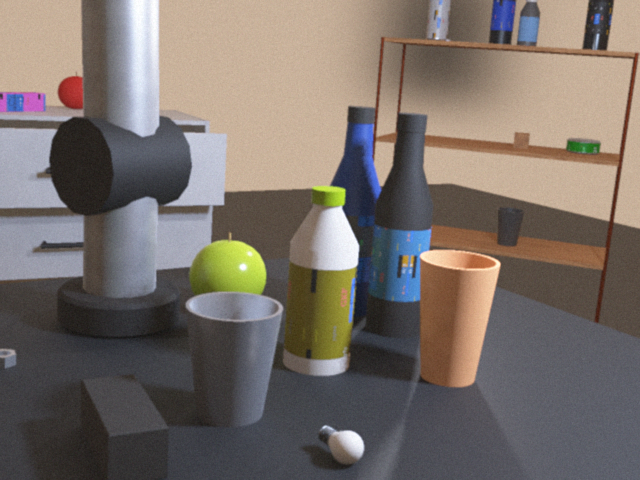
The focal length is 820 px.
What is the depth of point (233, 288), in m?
0.868
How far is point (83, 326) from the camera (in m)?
0.796
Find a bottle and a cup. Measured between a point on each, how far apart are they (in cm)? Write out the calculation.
Bottle: pixel (400, 236), depth ≈ 83.7 cm
Cup: pixel (232, 354), depth ≈ 60.9 cm
Difference across the image ≈ 17.1 cm
Depth difference = 83.7 - 60.9 = 22.8 cm
Total distance = sqrt(difference across the image^2 + depth difference^2) = sqrt(17.1^2 + 22.8^2) = 28.5 cm
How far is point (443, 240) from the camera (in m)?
2.195
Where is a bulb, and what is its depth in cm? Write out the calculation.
Location: (342, 444)
Opposite edges: (332, 452), (351, 432)
Size in the image = sqrt((351 - 332)^2 + (452 - 432)^2) = 28 px
Physical size ≈ 2.0 cm
Depth = focal length * physical size / size in the image = 820 * 2.0 / 28 = 58.6 cm
